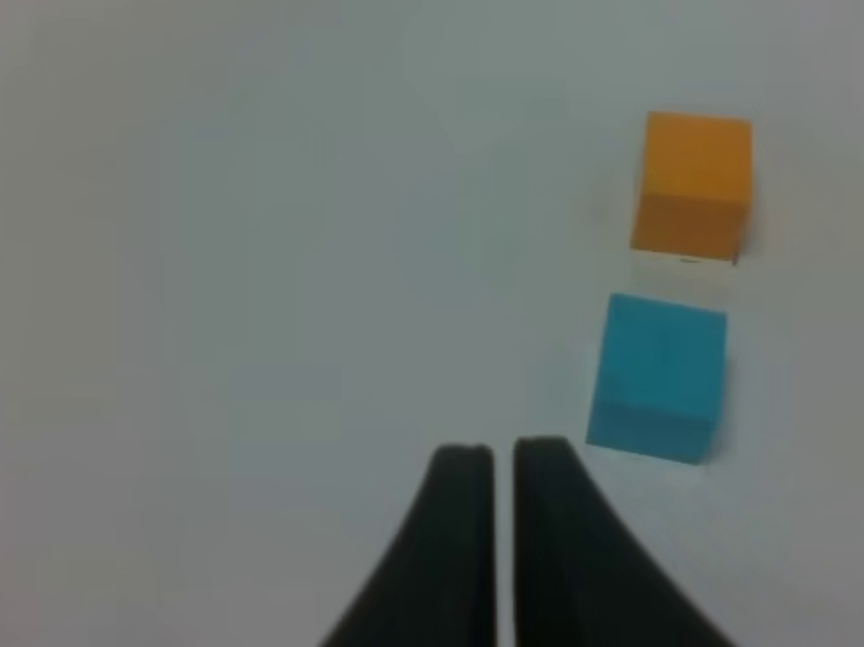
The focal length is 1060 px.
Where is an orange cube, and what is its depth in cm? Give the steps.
Pixel: (695, 196)
Edges: (687, 253), (704, 117)
Apparent size = √((704 − 687)² + (253 − 117)²) = 137 px
Actual size ≈ 5.4 cm
Depth = focal length × actual size ÷ apparent size = 1060 × 5.4 ÷ 137 = 41.8 cm
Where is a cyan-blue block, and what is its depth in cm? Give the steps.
Pixel: (660, 381)
Edges: (648, 454), (674, 306)
Apparent size = √((674 − 648)² + (454 − 306)²) = 150 px
Actual size ≈ 5.2 cm
Depth = focal length × actual size ÷ apparent size = 1060 × 5.2 ÷ 150 = 36.7 cm
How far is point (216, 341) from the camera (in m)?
0.400
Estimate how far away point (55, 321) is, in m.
0.405
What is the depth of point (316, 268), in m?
0.418
